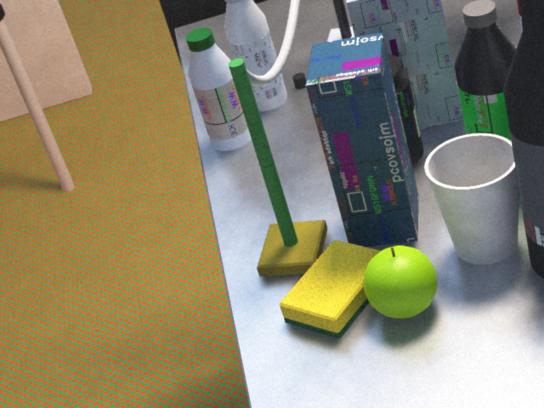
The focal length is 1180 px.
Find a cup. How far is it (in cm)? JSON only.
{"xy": [478, 207], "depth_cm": 104.0}
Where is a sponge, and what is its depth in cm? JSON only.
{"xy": [330, 291], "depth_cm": 107.7}
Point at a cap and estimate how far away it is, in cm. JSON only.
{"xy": [299, 81], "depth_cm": 141.8}
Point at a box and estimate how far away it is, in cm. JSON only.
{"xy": [364, 139], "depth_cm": 107.7}
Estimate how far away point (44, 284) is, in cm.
239.3
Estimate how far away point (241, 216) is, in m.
1.247
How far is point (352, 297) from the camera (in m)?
1.064
